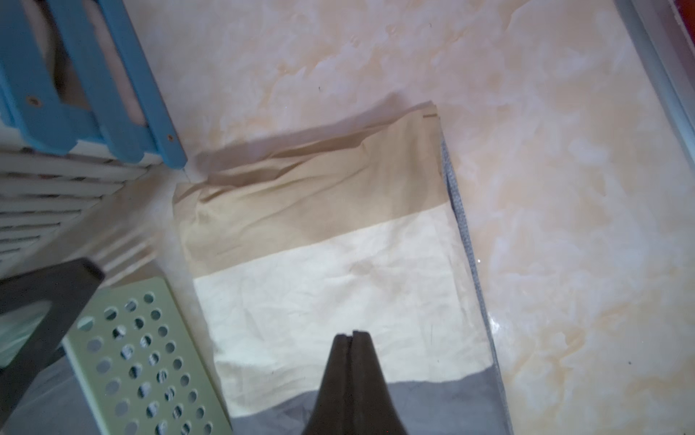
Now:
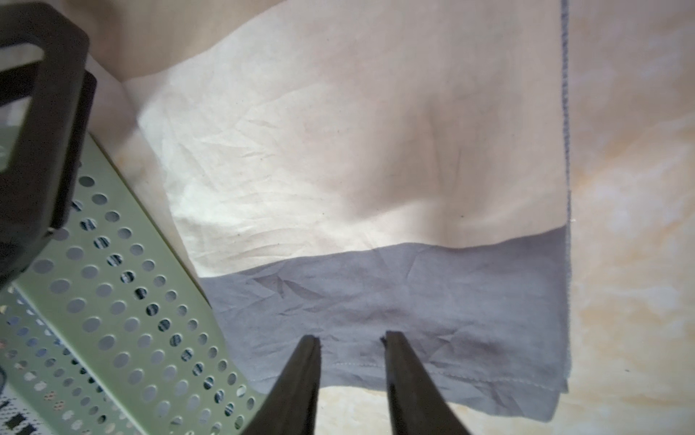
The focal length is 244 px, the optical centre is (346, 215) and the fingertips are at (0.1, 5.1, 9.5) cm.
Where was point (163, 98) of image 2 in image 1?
[240, 280]
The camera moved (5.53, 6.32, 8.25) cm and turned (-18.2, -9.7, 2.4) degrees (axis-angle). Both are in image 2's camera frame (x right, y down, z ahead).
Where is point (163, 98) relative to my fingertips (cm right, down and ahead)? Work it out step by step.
Same point in image 1: (240, 280)
Lens distortion: small
Without the rotation = (240, 280) rotated by (18.2, 9.7, -2.4) degrees = (290, 203)
Disparity in x = 290 - 163 = 127 px
Pixels from centre = 290 - 346 = -56 px
Depth = (focal length * move right - pixels from centre * move ahead) / disparity = (244 * 5.53 - (-56) * 8.25) / 127 = (1349.32 - (-462)) / 127 = 1811.32 / 127 = 14.3 cm
Right of the camera: about -10.8 cm
Down from the camera: about -6.4 cm
Offset = (right, down, depth) - fingertips = (-10.8, -6.4, 14.3) - (0.1, 5.1, 9.5) = (-10.9, -11.5, 4.8) cm
Is that point where the fingertips would close? no
